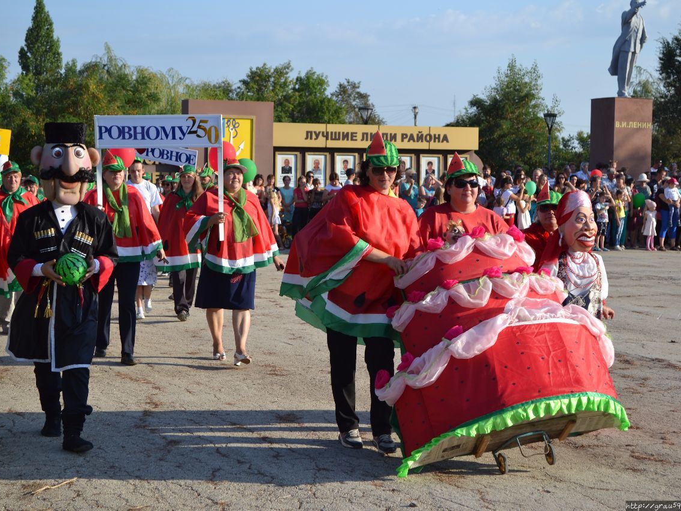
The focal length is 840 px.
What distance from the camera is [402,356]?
515 centimetres

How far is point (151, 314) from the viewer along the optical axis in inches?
449

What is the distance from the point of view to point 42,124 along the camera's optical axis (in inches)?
1604

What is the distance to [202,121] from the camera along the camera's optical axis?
8861mm

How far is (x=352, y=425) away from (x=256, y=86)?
5817cm

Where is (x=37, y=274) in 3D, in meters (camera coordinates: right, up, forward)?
(-1.97, -0.12, 5.45)

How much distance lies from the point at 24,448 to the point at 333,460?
2038mm

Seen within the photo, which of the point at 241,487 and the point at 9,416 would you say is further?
the point at 9,416

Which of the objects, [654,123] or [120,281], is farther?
[654,123]

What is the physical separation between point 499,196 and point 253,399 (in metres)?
10.5

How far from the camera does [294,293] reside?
6026mm

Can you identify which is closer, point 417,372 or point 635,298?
point 417,372

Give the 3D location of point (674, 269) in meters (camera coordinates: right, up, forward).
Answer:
(6.85, -0.30, 17.18)

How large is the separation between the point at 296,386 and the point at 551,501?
320 cm

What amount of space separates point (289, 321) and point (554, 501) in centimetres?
655

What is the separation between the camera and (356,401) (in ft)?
22.4

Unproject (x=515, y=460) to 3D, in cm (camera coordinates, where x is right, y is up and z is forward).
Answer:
(110, -129, 527)

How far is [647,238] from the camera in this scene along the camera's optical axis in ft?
73.7

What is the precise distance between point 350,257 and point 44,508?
232cm

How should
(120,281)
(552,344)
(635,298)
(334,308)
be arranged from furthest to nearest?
(635,298) > (120,281) > (334,308) > (552,344)

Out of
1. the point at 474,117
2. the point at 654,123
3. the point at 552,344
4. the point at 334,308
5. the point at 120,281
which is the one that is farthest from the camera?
the point at 474,117

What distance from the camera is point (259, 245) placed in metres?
8.45

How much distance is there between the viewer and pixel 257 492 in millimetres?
4679
